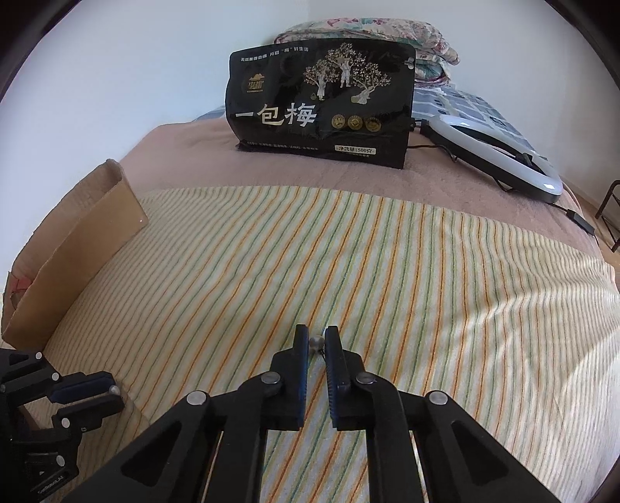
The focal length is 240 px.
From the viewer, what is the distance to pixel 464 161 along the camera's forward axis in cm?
25.4

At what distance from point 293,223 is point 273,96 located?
0.592 feet

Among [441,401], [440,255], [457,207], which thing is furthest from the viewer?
[457,207]

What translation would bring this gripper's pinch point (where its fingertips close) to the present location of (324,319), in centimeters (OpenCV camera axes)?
(0.6, -0.7, 1.0)

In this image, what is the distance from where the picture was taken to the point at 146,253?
7.50 inches

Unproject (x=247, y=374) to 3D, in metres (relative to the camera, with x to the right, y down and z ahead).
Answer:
(-0.037, 0.059, 0.121)

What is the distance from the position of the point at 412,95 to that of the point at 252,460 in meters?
0.287

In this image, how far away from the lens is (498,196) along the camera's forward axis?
207 millimetres

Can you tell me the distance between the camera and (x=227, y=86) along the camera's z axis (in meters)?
0.237

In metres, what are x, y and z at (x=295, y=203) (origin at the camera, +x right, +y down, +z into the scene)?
(-0.015, -0.058, 0.205)

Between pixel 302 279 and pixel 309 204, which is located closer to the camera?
pixel 302 279

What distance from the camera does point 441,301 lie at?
0.450ft

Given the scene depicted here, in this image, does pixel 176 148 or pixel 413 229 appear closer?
pixel 413 229

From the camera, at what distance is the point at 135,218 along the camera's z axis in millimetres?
201

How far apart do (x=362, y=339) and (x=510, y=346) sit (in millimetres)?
104

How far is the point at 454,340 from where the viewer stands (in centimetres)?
12.0

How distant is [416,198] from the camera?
0.208 m

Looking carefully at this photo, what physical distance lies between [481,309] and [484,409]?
67 millimetres

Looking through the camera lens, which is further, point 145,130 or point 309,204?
point 145,130

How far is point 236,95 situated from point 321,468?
377 mm

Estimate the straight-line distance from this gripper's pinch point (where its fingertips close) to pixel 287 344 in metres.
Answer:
0.016

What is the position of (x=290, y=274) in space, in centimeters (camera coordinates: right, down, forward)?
(-1.4, 0.4, 16.0)

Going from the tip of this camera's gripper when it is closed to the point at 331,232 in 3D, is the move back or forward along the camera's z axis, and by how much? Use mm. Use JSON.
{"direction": "forward", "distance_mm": 51}

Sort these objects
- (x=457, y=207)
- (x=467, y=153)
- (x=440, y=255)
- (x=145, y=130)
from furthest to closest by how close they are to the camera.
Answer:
(x=145, y=130) > (x=467, y=153) > (x=457, y=207) > (x=440, y=255)

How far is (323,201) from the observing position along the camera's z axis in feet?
0.669

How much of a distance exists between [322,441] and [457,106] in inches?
35.29

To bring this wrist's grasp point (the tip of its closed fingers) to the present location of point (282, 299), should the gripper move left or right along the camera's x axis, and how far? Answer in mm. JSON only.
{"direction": "left", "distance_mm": 20}
